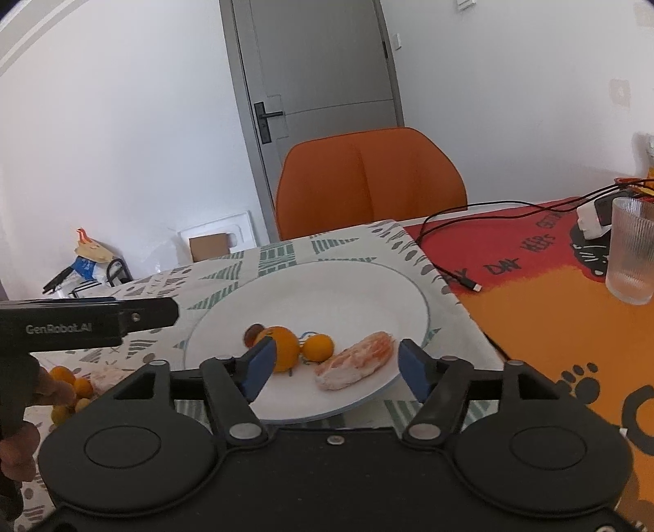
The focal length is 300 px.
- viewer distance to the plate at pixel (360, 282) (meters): 0.31
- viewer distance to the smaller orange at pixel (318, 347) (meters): 0.24
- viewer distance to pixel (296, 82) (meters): 1.40
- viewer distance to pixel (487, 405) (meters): 0.16
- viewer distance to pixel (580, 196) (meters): 0.55
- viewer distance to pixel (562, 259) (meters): 0.32
